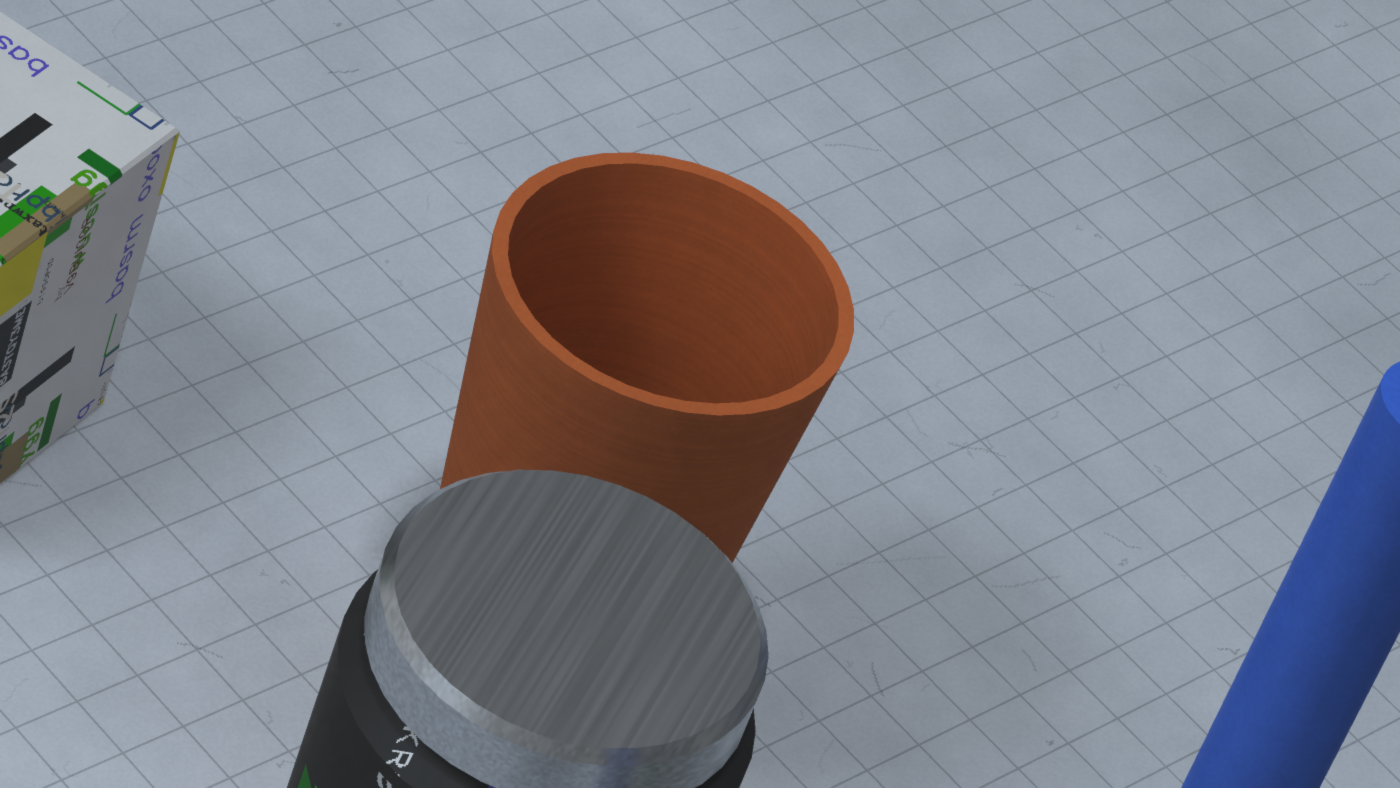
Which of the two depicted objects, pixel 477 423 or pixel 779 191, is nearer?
pixel 477 423

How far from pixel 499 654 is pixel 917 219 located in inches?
13.41

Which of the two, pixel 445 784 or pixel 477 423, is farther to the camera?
pixel 477 423

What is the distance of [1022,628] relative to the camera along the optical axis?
117.0 cm

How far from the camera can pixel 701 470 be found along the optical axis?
1035 mm

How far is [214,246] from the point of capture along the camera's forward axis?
3.892ft

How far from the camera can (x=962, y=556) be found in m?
1.181

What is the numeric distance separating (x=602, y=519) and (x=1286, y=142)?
0.386 metres

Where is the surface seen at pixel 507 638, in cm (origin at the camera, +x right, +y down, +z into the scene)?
(-3.1, 4.0, 93.6)

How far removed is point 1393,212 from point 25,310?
0.363 metres

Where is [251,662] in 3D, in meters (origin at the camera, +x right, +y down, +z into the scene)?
(-0.086, 0.052, 1.104)

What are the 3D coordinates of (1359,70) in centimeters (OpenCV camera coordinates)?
(15.4, -7.5, 133.7)

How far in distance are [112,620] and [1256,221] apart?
31.1cm

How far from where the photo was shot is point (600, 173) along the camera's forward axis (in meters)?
1.064

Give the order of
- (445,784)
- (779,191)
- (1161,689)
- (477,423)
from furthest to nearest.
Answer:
(779,191) > (1161,689) > (477,423) > (445,784)

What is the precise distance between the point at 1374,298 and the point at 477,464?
0.967 ft

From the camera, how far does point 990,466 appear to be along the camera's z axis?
3.946 feet

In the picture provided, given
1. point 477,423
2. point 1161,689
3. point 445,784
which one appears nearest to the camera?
point 445,784

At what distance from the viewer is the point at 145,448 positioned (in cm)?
113.8

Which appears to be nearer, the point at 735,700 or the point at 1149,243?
the point at 735,700

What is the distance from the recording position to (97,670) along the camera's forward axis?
1092 millimetres

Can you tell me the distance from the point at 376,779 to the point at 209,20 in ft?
1.096

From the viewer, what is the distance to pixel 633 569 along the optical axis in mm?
956
